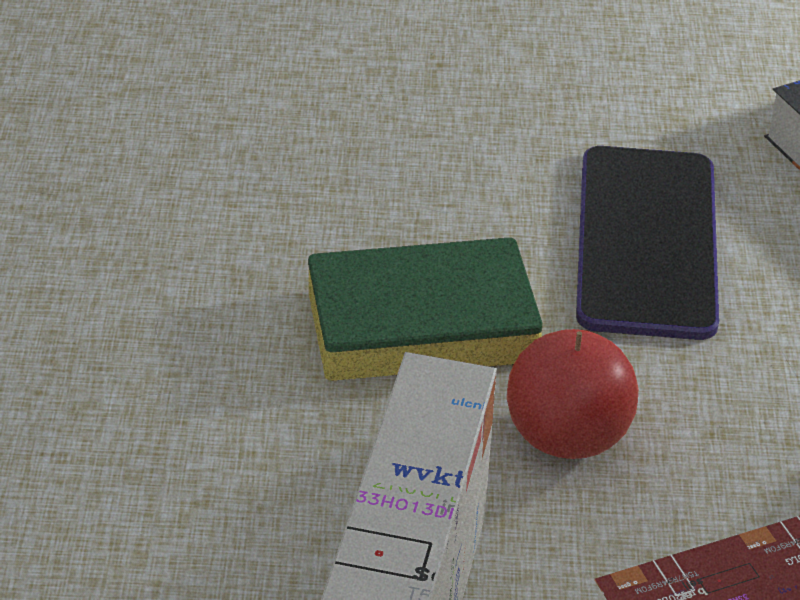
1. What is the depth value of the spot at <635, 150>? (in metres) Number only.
1.149
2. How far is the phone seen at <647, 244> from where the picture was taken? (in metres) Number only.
1.088
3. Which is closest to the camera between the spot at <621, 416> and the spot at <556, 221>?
spot at <621, 416>
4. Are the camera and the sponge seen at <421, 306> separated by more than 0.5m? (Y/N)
Y
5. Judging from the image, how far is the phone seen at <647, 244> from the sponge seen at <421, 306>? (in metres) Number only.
0.141
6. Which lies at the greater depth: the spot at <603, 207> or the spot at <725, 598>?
spot at <603, 207>
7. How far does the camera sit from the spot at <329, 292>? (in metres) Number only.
1.025
